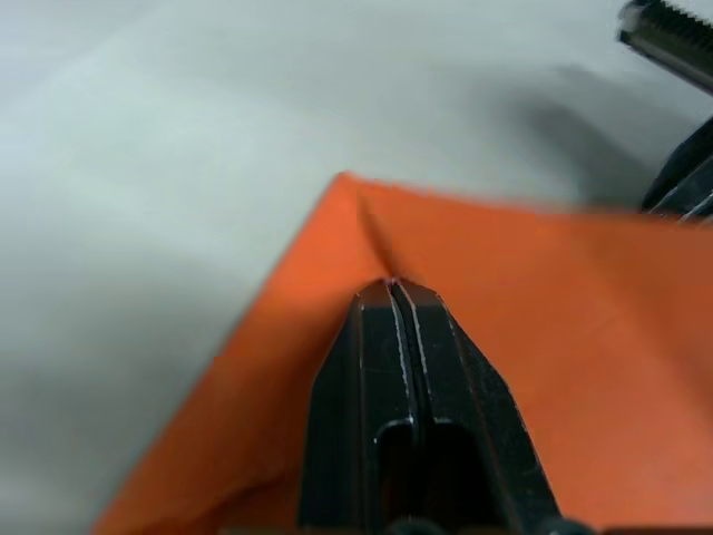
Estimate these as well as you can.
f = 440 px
Input: What's the distance from my viewpoint to point (696, 139), in cm? A rough figure will do. Digits only.
Output: 11
Input: Tell me how far it is between point (696, 139) and point (408, 322). Give it in cm. A rough figure will do. Digits only.
Output: 10
Input: what is distance of point (373, 318) to the camera
Give it in cm. A rough figure will do. Digits only.
Output: 7
Input: Is point (408, 322) at less than 5 centimeters from the camera?
Output: no
Input: Work out how far point (394, 213) is from the camera's viewpoint. Give it in cm. A rough figure will do. Digits only.
Output: 11
Input: how far apart point (163, 285) and point (373, 318)
Give it in cm. A rough figure will do. Digits only.
Output: 5
Input: What's the camera's distance to point (333, 404), in cm? A rough figure will do. Digits only.
Output: 6
Input: Depth reading at point (374, 318), in cm? A rough figure will do. Digits only.
Output: 7
